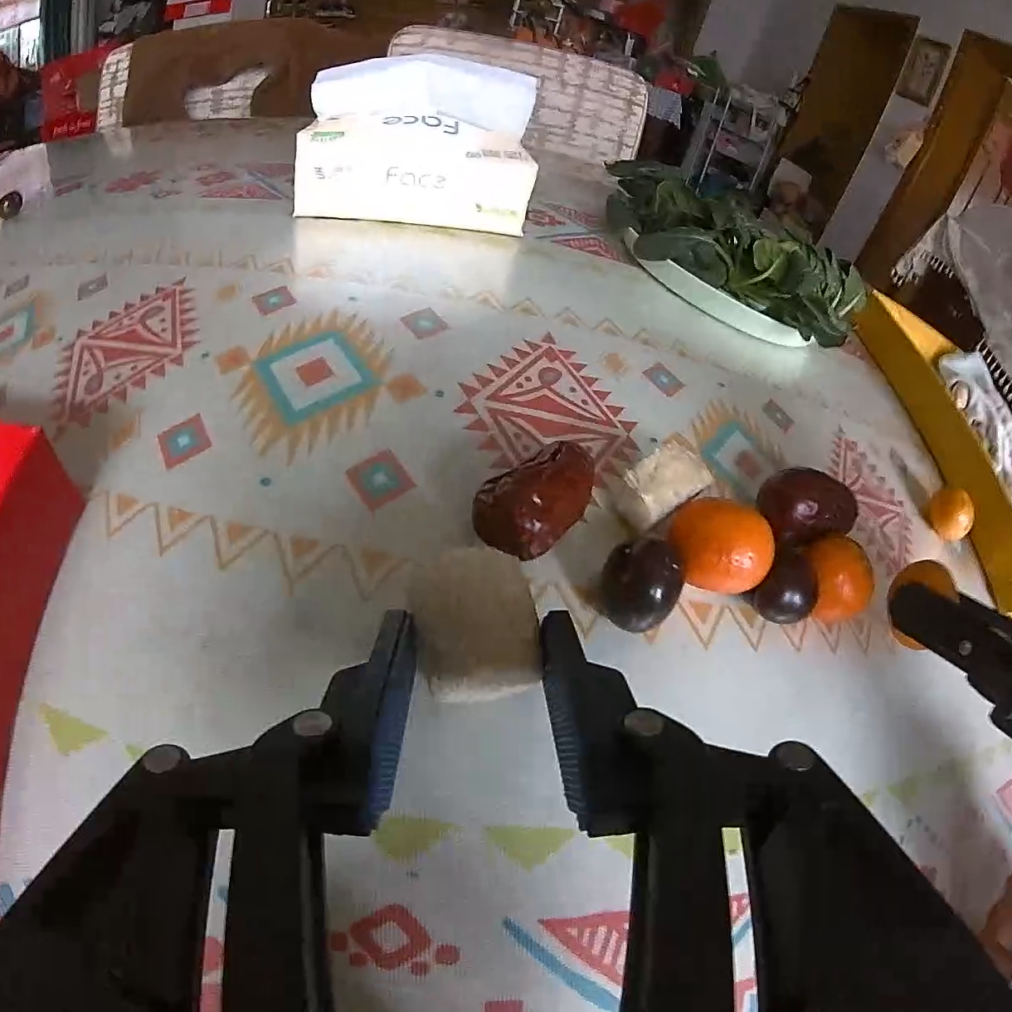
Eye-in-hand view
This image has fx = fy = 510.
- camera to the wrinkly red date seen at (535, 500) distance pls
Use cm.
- I'd say 13.5 cm.
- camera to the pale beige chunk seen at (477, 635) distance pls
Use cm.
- I'd say 11.4 cm.
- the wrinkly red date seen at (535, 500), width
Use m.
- I'd say 0.024 m.
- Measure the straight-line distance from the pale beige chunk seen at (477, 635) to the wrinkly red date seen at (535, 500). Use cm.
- 4.0 cm
